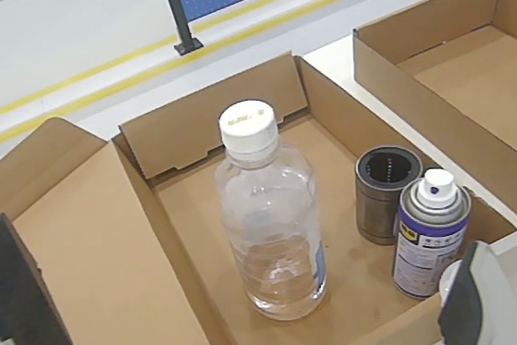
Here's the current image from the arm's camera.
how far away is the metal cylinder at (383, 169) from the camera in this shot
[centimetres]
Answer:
Estimated at 36.4 cm.
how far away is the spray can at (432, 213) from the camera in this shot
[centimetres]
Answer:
Estimated at 27.8 cm.
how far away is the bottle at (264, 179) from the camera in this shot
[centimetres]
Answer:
Estimated at 25.2 cm.
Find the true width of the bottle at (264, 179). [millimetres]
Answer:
58 mm wide.
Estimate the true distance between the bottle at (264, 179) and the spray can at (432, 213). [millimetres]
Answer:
approx 112 mm
